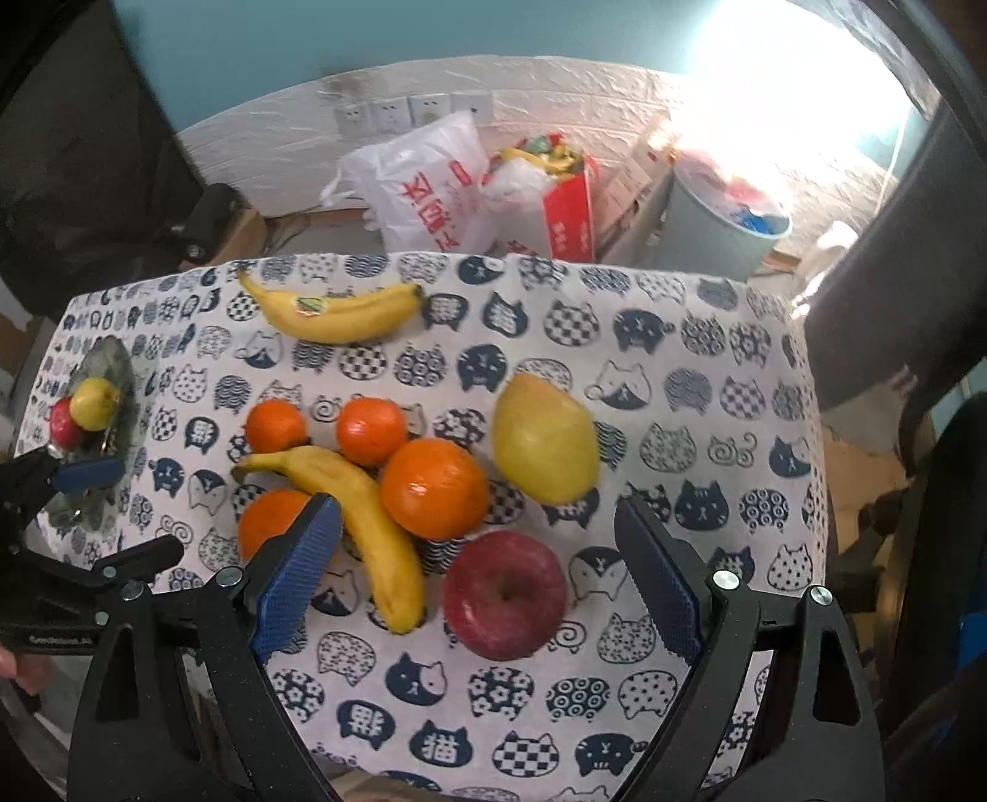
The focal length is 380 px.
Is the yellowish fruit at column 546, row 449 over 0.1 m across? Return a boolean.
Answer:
False
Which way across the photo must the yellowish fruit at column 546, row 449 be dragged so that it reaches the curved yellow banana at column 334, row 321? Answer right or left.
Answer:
Left.
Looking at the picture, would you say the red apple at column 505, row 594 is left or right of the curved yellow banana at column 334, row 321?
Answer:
Right.
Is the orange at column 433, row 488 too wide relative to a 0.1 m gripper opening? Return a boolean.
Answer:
False
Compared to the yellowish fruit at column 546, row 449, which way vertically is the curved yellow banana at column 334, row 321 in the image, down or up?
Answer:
Up.
